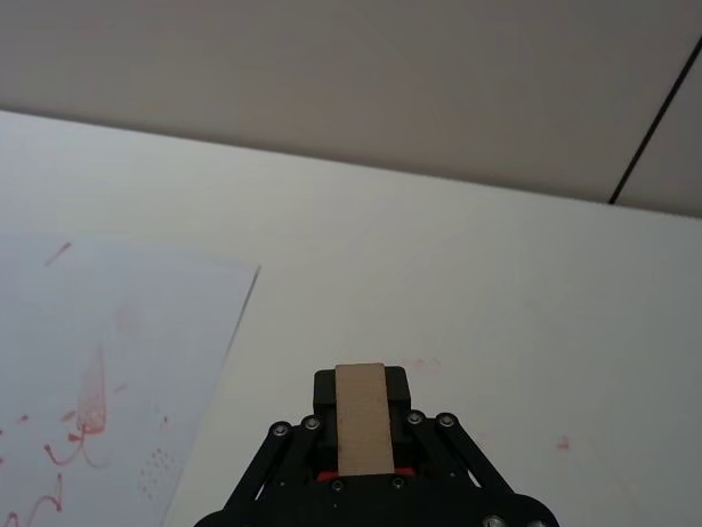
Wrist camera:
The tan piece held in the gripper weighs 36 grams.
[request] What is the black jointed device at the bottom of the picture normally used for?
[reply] It is used for gripping and holding objects.
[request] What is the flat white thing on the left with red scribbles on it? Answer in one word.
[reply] Paper
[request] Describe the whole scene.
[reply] A black gripper at the bottom holds a flat, tan, wooden-looking piece over a white surface. On the left is a white sheet with red marks and scribbles, and a few faint red smudges are on the surface to the right. Beyond the edge of the surface is a plain greyish area with a dark line at the right.
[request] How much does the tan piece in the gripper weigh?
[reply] 36 grams
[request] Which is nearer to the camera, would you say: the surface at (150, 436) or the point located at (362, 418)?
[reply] Pretty sure it's the point located at (362, 418).
